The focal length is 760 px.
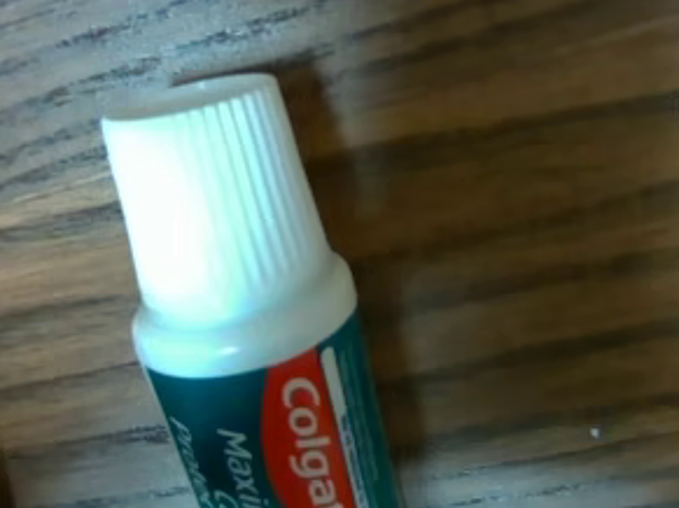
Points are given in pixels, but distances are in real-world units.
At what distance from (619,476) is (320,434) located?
4.4 cm

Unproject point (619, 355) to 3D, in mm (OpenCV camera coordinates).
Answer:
(32, 12, 87)

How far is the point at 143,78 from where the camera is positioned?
0.08 m

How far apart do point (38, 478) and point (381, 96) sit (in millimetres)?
64

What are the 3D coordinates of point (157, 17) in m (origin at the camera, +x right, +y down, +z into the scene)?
(-0.018, -0.024, 0.077)

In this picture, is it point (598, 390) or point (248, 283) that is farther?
point (598, 390)

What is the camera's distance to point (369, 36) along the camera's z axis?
0.08 m

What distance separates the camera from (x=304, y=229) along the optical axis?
0.07m

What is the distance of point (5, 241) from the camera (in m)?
0.09

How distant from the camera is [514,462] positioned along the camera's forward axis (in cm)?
9.2

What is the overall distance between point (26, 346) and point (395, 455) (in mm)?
46

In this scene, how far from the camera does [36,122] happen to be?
0.08 m

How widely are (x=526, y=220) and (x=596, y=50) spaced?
0.02 meters

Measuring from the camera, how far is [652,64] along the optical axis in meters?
0.08

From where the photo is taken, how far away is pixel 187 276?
6.4 cm

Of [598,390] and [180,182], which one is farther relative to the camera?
[598,390]

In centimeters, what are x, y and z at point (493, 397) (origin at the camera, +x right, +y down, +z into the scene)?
(1.8, 1.7, 8.9)

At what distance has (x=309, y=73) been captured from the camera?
7.8 cm

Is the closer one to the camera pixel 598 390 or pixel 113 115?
pixel 113 115

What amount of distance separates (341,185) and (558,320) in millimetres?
29

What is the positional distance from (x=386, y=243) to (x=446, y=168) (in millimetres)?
10
